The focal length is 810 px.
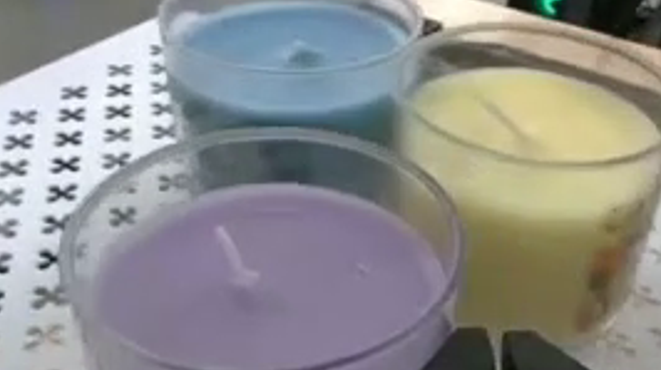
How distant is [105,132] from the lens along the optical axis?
9.54 inches

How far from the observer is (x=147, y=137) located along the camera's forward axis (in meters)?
0.241

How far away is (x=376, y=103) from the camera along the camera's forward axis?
0.561ft

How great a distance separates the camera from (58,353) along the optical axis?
167 millimetres

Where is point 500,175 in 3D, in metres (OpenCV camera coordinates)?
(0.032, -0.002, 0.151)

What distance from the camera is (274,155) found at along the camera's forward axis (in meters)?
0.160

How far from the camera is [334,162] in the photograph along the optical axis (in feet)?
0.521

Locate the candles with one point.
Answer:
(369, 197)

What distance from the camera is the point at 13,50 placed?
2.583 metres

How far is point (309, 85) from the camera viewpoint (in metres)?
0.167
